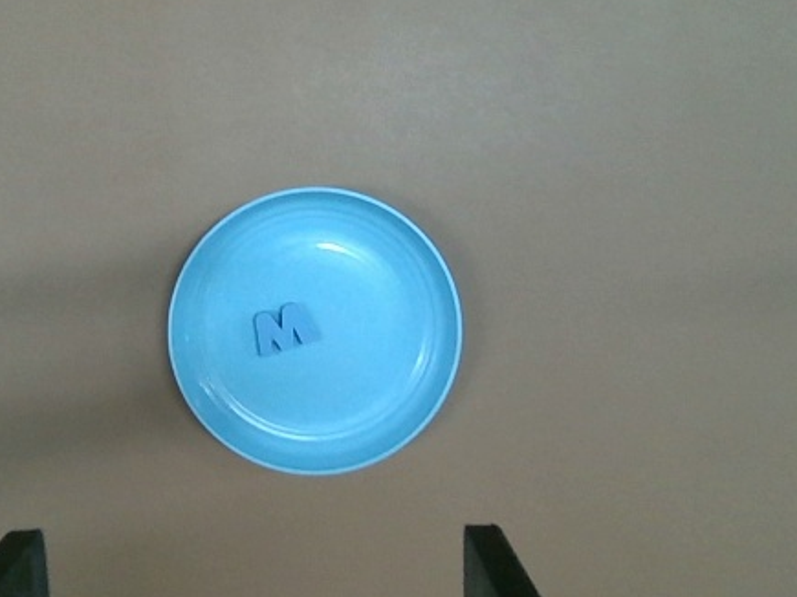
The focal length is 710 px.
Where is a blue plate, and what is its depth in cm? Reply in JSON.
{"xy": [319, 321], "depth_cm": 49.4}
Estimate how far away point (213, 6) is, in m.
0.466
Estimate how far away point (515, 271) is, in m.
0.495
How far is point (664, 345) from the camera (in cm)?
50.4
